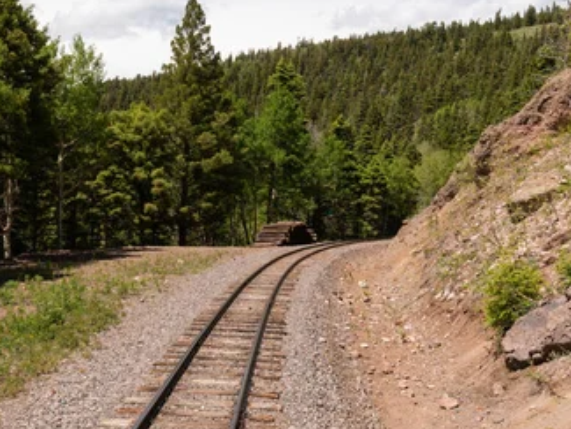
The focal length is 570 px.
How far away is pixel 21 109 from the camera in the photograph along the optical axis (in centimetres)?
2421

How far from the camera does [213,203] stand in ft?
128

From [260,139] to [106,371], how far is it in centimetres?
3321

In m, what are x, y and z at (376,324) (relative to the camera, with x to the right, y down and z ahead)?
(2.38, 2.92, 15.07)

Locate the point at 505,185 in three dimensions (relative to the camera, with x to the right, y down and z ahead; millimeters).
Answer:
(6406, -799, 17596)

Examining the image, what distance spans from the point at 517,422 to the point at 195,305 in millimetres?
9447

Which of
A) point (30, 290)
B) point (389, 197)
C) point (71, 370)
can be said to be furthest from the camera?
point (389, 197)

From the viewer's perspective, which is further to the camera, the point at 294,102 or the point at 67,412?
the point at 294,102

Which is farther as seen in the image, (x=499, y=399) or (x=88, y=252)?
(x=88, y=252)

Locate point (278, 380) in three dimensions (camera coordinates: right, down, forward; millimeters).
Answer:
(-133, 3001, 10036)

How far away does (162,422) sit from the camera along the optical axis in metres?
8.00

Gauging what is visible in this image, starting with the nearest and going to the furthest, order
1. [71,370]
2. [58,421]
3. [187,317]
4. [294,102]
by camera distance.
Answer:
[58,421]
[71,370]
[187,317]
[294,102]

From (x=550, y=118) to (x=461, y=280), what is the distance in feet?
25.1

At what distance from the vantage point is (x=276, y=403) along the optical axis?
29.6ft

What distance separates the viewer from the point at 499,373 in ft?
32.1

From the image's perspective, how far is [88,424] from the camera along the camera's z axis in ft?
26.0

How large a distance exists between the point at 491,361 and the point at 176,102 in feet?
101

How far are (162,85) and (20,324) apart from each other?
29.0 m

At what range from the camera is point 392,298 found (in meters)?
17.5

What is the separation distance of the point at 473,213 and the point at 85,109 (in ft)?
67.1

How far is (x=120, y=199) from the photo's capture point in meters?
43.3

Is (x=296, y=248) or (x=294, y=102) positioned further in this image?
(x=294, y=102)

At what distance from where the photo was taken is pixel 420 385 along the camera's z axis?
1074 cm
